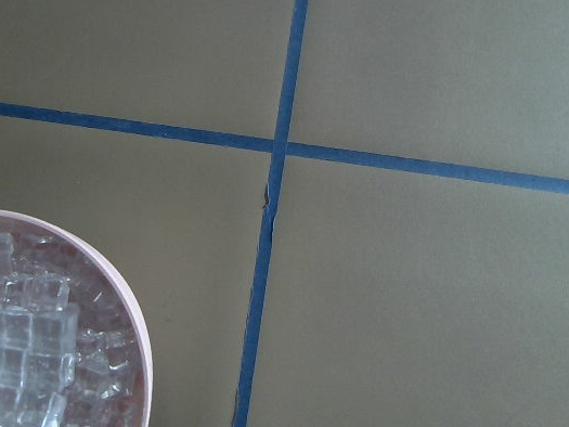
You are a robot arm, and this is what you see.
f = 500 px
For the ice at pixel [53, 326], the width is 0.027 m.
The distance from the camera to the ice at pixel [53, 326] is 0.323 m.
